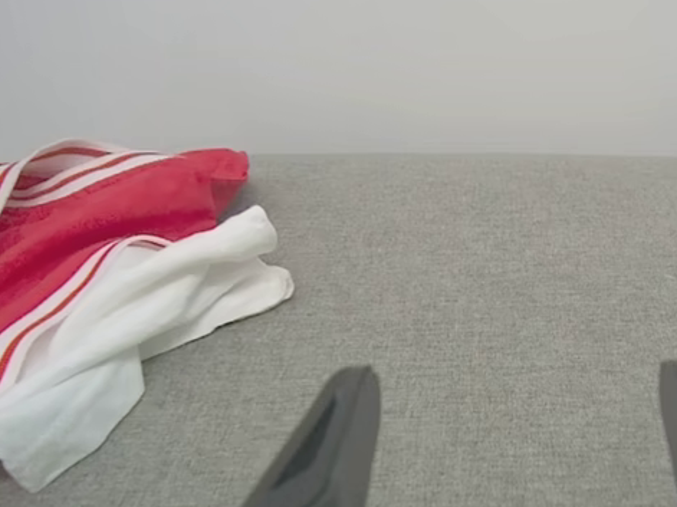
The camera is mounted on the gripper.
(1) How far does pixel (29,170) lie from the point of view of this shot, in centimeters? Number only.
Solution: 35.7
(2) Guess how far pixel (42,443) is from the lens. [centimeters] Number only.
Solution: 24.1
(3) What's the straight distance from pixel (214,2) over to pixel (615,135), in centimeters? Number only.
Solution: 35.9
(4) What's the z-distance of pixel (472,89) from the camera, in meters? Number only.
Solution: 0.631
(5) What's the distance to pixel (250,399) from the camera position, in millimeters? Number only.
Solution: 262
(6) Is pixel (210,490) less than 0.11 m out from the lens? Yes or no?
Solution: No
